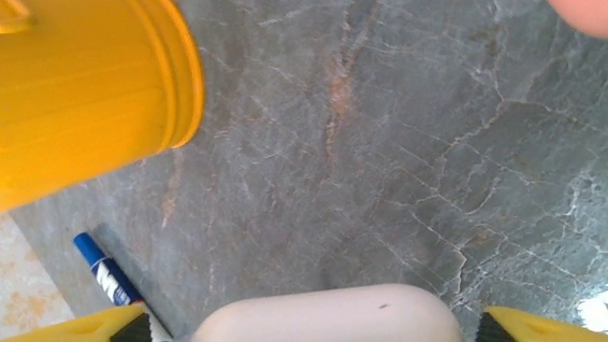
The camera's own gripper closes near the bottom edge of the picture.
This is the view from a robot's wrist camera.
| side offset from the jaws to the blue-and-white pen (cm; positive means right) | -17.4 |
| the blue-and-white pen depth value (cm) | 35.9 |
